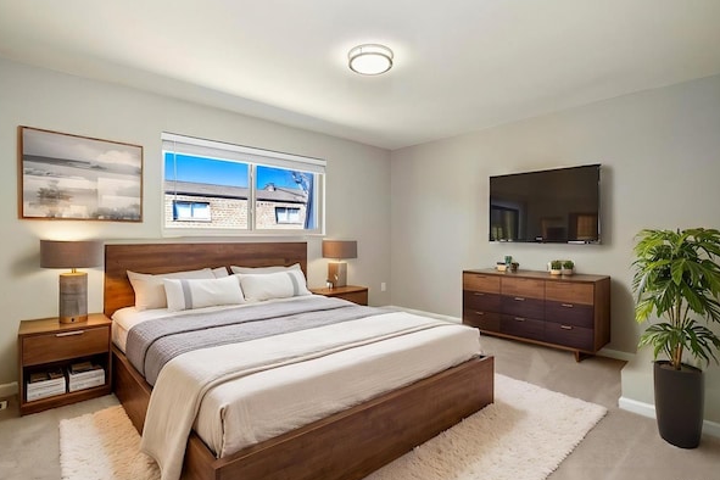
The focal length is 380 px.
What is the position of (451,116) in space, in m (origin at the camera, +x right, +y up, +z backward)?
(1.03, 1.39, -4.30)

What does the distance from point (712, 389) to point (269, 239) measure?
409 cm

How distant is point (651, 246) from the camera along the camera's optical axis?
2.38 meters

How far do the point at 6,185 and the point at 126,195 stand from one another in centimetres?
79

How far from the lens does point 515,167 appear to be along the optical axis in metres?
4.53

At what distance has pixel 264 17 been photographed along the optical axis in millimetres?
2378

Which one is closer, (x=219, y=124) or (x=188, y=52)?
(x=188, y=52)

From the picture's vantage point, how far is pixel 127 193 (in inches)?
138

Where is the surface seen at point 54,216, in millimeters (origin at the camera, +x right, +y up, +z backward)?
(-2473, 192, -3108)

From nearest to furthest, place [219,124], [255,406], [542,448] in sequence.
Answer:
[255,406]
[542,448]
[219,124]

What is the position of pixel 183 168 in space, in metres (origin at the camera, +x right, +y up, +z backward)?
(-1.81, 0.73, -3.93)

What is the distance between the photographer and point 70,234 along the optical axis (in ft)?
10.5

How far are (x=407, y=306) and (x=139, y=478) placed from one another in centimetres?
424

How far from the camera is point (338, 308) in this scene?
130 inches

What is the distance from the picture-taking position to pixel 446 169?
5.22 m

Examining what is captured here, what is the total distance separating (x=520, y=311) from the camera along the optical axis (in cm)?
401

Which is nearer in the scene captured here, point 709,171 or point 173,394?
point 173,394

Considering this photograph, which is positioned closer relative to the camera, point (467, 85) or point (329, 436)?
point (329, 436)

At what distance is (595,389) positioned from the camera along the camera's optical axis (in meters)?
3.03

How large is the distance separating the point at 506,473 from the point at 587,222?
2.81 m

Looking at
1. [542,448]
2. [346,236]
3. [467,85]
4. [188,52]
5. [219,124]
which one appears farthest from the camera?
[346,236]

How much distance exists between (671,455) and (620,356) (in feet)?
5.93

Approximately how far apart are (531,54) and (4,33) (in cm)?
367
